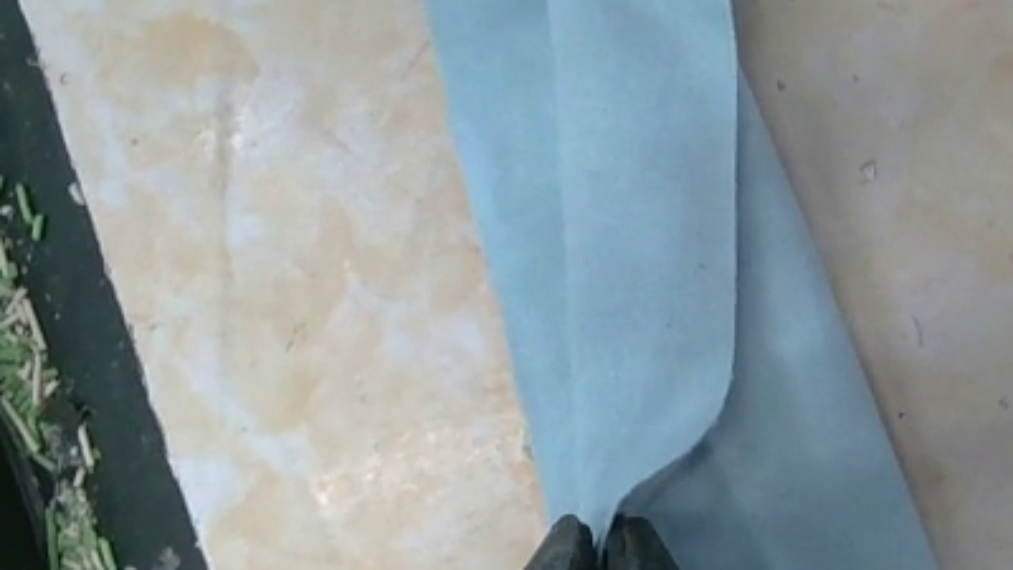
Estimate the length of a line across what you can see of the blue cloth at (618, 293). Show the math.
True size ≈ 5.3 cm
Opposite edges: (506, 332), (806, 229)
Size in pixels = sqrt((806 - 506)^2 + (332 - 229)^2) = 317 px
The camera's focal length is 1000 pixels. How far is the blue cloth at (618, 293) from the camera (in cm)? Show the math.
Depth = focal length * true size / size in pixels = 1000 * 5.3 / 317 = 16.7 cm
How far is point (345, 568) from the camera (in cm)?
17.5
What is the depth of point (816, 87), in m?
0.163
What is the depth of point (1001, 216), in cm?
15.8
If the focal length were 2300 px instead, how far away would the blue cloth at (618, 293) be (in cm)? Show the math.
Depth = focal length * true size / size in pixels = 2300 * 5.3 / 317 = 38.5 cm
